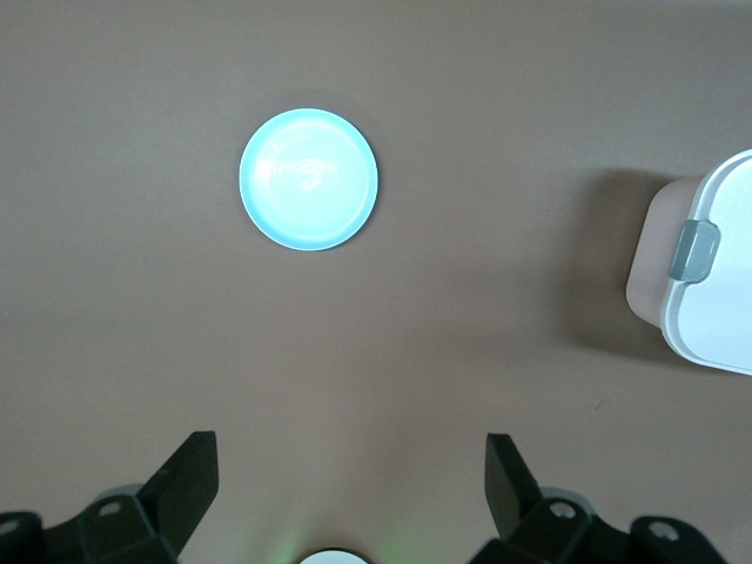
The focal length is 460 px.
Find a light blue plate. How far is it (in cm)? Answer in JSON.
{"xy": [309, 179], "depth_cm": 61.1}
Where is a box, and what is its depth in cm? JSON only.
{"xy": [710, 270], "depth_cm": 47.8}
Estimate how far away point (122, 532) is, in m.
0.096
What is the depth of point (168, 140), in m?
0.613
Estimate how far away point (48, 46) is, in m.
0.595
